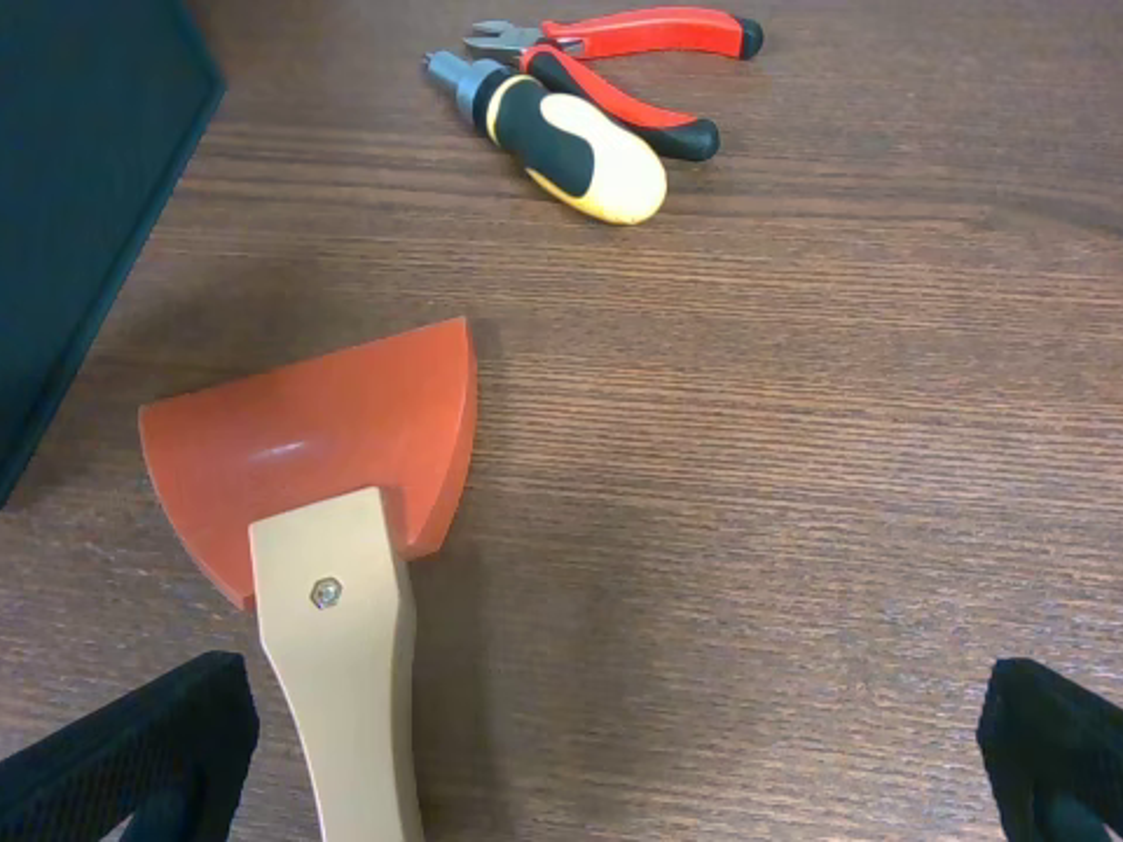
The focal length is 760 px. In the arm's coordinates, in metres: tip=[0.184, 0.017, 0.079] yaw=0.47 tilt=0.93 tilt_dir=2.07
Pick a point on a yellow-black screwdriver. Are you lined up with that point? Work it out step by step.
Yellow-black screwdriver: pixel (583, 155)
Spot straight below the gripper: (630, 758)
Error right in the picture ≈ -0.014 m
Error up in the picture ≈ 0.165 m
Picture right, in the arm's axes = (cos(yaw), sin(yaw)) = (cos(0.47), sin(0.47)) = (0.892, 0.453)
Picture up, in the arm's axes = (-sin(yaw), cos(yaw)) = (-0.453, 0.892)
Move = error right × picture right + error up × picture up = -0.014 × (0.892, 0.453) + 0.165 × (-0.453, 0.892) = (-0.087, 0.141) m
Goal = tip + move = (0.184, 0.017) + (-0.087, 0.141) = (0.097, 0.158) m
Distance to move = √((-0.087)² + 0.141²) = 0.166 m
Lined up (within 0.02 m)? 0.166 ≥ 0.02, so no
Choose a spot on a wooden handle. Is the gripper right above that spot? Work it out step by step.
Wooden handle: pixel (338, 644)
Spot straight below the gripper: (630, 758)
Error right in the picture ≈ -0.067 m
Error up in the picture ≈ 0.023 m
Picture right, in the arm's axes = (cos(yaw), sin(yaw)) = (cos(0.47), sin(0.47)) = (0.892, 0.453)
Picture up, in the arm's axes = (-sin(yaw), cos(yaw)) = (-0.453, 0.892)
Move = error right × picture right + error up × picture up = -0.067 × (0.892, 0.453) + 0.023 × (-0.453, 0.892) = (-0.070, -0.010) m
Goal = tip + move = (0.184, 0.017) + (-0.070, -0.010) = (0.114, 0.007) m
Distance to move = √((-0.070)² + (-0.010)²) = 0.071 m
Lined up (within 0.02 m)? 0.071 ≥ 0.02, so no
